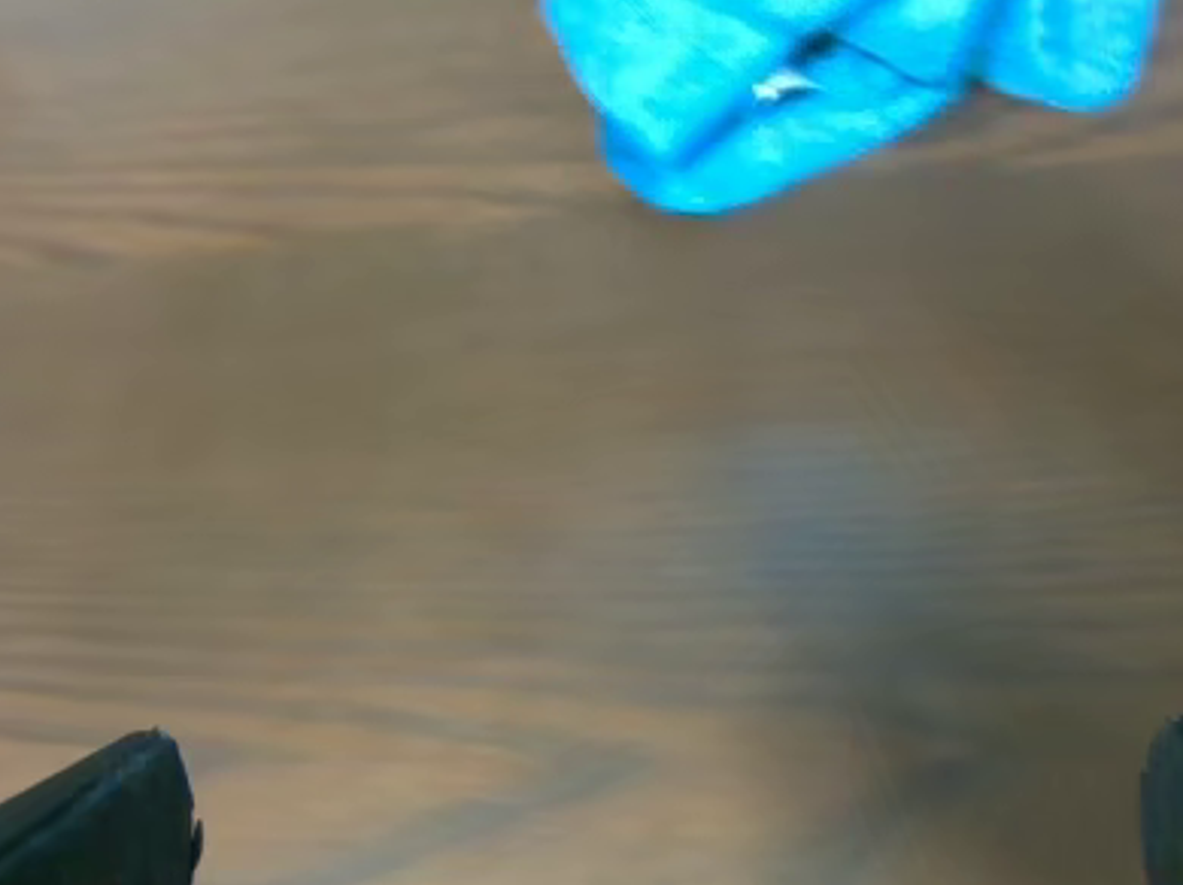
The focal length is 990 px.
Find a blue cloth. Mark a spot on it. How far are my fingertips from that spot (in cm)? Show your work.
Where the fingertips would meet: pixel (644, 802), depth ≈ 9.5 cm
Blue cloth: pixel (781, 25), depth ≈ 29.4 cm
Ahead = object depth − fingertip depth = 29.4 − 9.5 = 19.9 cm
Right of the fingertips ≈ 4.1 cm
Down from the fingertips ≈ -15.9 cm
Total distance = √(ahead² + right² + down²) = √(19.9² + 4.1² + (-15.9)²) = 25.8 cm
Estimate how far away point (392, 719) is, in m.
0.253
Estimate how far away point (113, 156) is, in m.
0.383
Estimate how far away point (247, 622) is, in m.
0.274
